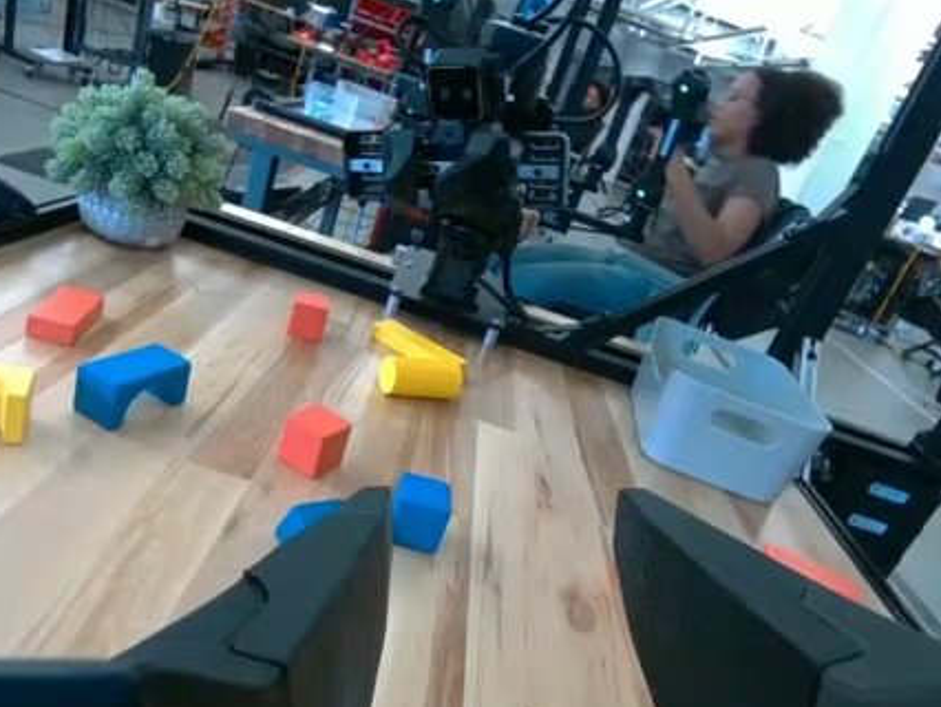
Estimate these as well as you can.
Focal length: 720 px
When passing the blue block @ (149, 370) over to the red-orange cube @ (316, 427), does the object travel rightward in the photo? yes
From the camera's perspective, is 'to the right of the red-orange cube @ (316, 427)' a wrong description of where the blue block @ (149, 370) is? yes
